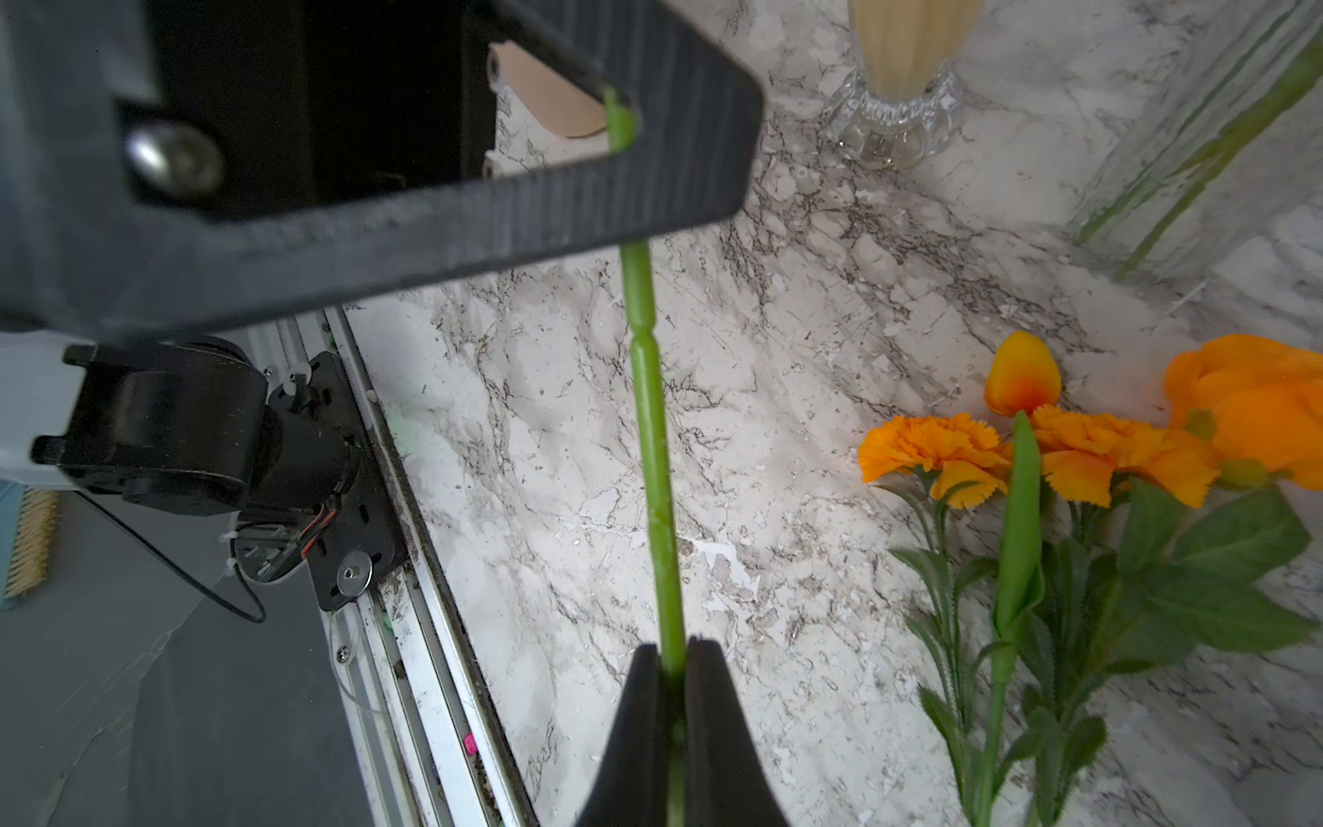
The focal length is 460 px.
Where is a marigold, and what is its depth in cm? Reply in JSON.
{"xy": [953, 446], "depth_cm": 23.0}
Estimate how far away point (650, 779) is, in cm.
6.3
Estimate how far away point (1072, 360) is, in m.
0.27
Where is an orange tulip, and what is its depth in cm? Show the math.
Location: (1022, 386)
Endpoints: (1005, 339), (1031, 411)
Size in the image = √((1031 - 1005)² + (411 - 339)²) = 77 px
Actual size ≈ 3.8 cm
Distance = focal length · actual size / size in the image = 460 · 3.8 / 77 = 22.7 cm
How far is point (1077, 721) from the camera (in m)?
0.21
